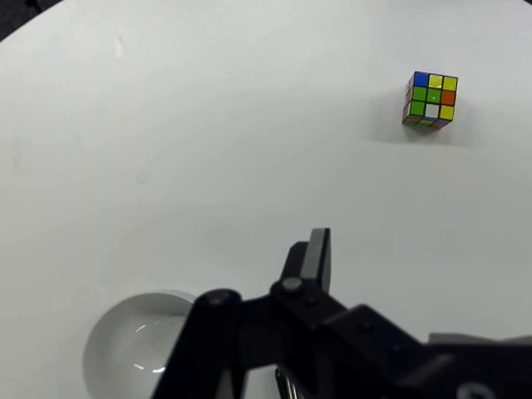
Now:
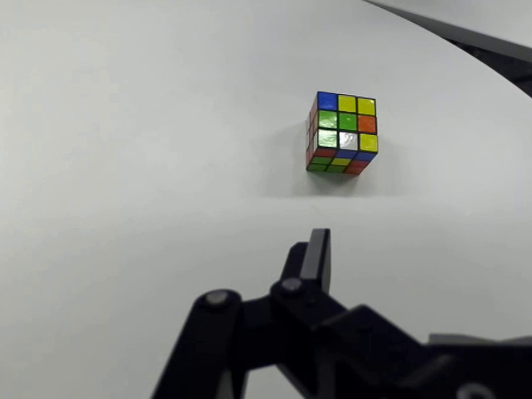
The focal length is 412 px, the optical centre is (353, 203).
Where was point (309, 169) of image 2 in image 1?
[404, 122]
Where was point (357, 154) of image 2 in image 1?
[437, 120]
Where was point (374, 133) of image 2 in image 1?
[452, 105]
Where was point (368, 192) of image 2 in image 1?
[446, 141]
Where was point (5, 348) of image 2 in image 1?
[226, 214]
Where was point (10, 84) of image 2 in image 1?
[221, 54]
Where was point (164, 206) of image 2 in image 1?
[307, 142]
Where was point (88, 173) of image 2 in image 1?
[265, 117]
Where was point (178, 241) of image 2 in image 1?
[315, 166]
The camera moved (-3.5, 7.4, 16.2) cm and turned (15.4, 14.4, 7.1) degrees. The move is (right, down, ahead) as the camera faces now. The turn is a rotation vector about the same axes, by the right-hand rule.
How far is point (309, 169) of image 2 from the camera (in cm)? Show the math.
Same point in image 1: (404, 122)
Lens distortion: small
Corrected for the turn = (404, 122) rotated by (-15.4, -14.4, -7.1) degrees = (296, 235)
Parallax in y = 235 - 169 = 66 px
Pixels from centre = 235 - 203 = 32 px
Depth = (focal length · move down - pixels from centre · move ahead) / parallax = (412 · 7.4 - 32 · 16.2) / 66 = (3048.8 - 518.4) / 66 = 2530.4 / 66 = 38.3 cm
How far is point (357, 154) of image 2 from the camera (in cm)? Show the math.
Same point in image 1: (437, 120)
Lens distortion: small
Corrected for the turn = (437, 120) rotated by (-15.4, -14.4, -7.1) degrees = (328, 230)
Parallax in y = 230 - 154 = 76 px
Pixels from centre = 230 - 203 = 27 px
Depth = (focal length · move down - pixels from centre · move ahead) / parallax = (412 · 7.4 - 27 · 16.2) / 76 = (3048.8 - 437.4) / 76 = 2611.4 / 76 = 34.4 cm
